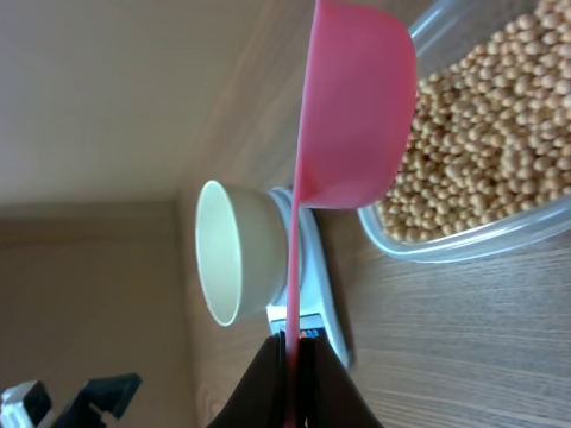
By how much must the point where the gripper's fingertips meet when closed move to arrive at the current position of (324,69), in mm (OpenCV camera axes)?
(9, -78, 19)

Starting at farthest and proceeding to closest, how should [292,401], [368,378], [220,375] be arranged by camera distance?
[220,375], [368,378], [292,401]

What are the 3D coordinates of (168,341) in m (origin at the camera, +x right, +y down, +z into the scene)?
(-0.340, 0.373, 1.132)

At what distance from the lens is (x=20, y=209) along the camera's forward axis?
107.8 centimetres

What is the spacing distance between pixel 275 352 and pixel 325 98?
0.240 feet

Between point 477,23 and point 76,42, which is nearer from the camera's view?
point 477,23

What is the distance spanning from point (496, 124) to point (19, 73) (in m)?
0.67

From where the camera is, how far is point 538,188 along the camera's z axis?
17.2 cm

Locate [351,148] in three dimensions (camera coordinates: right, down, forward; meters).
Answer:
(0.020, -0.020, 0.117)

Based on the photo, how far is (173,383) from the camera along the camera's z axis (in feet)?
3.64

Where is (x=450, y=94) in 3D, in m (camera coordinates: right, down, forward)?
(0.090, -0.065, 0.207)

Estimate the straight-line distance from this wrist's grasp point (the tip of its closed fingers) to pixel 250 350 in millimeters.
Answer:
613

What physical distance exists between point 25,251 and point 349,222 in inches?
41.10

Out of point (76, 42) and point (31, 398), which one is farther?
point (76, 42)

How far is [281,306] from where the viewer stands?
47.8 centimetres

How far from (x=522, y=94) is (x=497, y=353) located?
0.532 feet

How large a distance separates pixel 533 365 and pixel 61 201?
1176mm

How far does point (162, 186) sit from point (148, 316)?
15.06 inches

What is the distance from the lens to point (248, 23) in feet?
1.86

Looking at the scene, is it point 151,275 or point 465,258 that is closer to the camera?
point 465,258

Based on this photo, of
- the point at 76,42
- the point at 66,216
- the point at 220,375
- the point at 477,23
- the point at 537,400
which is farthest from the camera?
the point at 66,216

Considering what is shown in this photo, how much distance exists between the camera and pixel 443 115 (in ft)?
0.68

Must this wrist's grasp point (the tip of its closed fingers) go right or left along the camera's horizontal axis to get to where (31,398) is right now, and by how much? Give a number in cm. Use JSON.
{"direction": "left", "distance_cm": 29.6}

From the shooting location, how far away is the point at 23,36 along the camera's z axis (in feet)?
1.72

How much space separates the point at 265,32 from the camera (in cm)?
53.5

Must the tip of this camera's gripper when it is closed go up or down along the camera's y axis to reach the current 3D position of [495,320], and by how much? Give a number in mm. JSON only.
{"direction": "down", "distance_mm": 34}

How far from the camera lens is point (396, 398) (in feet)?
1.10
